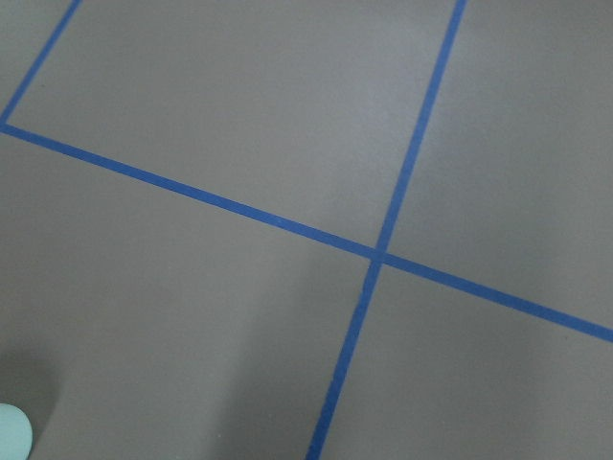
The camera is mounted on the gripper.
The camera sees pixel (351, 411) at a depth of 14 inches.
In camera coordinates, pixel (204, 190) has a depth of 16 inches.
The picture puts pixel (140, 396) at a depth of 14 inches.
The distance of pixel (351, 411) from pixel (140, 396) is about 7 inches.
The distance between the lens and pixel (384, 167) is 16 inches.
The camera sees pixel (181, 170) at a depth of 17 inches.
